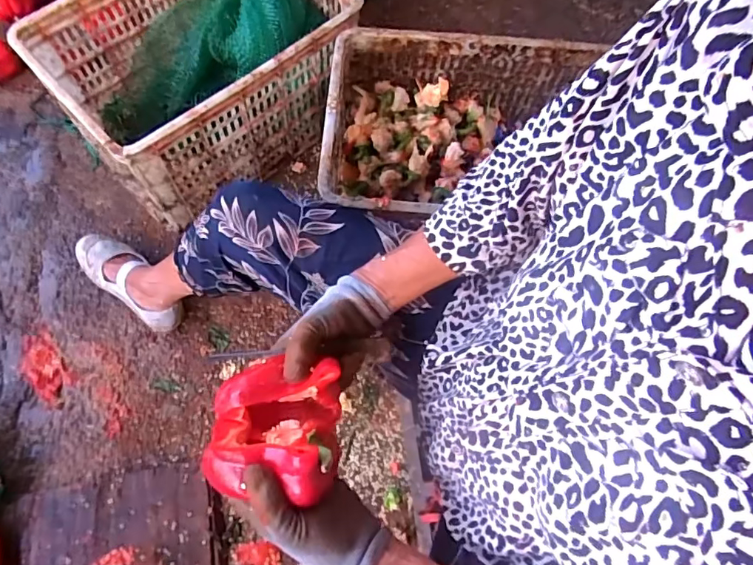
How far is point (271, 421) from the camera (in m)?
0.402
